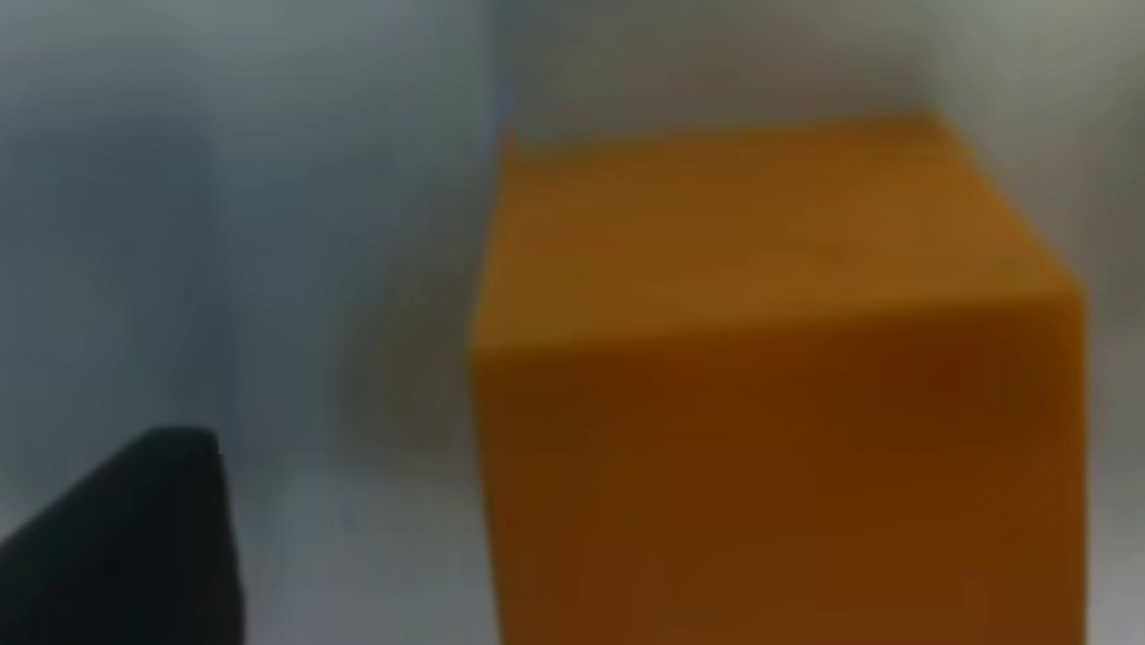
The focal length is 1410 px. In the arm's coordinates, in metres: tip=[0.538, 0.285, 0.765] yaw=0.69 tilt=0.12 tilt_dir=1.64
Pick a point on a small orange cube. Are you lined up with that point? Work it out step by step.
Small orange cube: at (773, 376)
Where the gripper would land: (717, 471)
Offset right in the image ≈ 0.001 m
Offset up in the image ≈ 0.023 m
Image right, in the arm's axes = (cos(yaw), sin(yaw)) = (cos(0.69), sin(0.69)) = (0.771, 0.637)
Image up, in the arm's axes = (-sin(yaw), cos(yaw)) = (-0.637, 0.771)
Move = offset right × image right + offset up × image up = 0.001 × (0.771, 0.637) + 0.023 × (-0.637, 0.771) = (-0.014, 0.018) m
New position = tip + move = (0.538, 0.285) + (-0.014, 0.018) = (0.524, 0.303) m
Length of the move = √((-0.014)² + 0.018²) = 0.023 m
Lined up (within 0.02 m)? 0.023 ≥ 0.02, so no
